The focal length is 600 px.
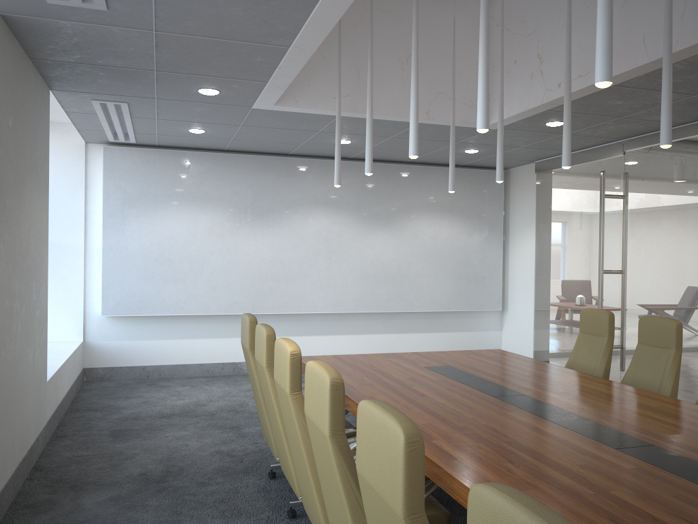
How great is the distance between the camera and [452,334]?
1067cm

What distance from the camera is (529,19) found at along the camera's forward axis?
646cm

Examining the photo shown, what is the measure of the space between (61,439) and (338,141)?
4153 mm

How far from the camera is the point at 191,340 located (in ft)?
30.6

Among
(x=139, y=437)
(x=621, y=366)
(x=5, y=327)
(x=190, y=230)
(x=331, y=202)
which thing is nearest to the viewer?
(x=5, y=327)

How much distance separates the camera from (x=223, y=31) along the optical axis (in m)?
4.35

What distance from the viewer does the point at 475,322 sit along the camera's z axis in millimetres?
10808

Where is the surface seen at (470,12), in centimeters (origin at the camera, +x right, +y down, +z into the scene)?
(144, -294, 714)

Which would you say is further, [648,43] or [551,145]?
[551,145]

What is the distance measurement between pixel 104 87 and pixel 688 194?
6542mm

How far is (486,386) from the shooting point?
4717mm

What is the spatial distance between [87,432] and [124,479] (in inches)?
61.7

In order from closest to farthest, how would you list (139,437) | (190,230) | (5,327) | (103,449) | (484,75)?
(484,75), (5,327), (103,449), (139,437), (190,230)

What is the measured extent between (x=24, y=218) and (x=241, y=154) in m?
4.70

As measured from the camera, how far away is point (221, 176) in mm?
9239

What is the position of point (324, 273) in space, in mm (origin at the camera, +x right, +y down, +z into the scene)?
(-401, 192, 9740)

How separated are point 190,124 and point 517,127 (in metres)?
4.04

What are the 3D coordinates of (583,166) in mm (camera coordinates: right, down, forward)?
(3440, -1393, 8856)

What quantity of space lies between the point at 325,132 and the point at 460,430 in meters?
5.19

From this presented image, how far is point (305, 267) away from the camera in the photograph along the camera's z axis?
9.65 meters

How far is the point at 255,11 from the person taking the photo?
13.1 feet

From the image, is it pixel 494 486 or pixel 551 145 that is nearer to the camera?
pixel 494 486

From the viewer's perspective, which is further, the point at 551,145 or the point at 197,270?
the point at 197,270
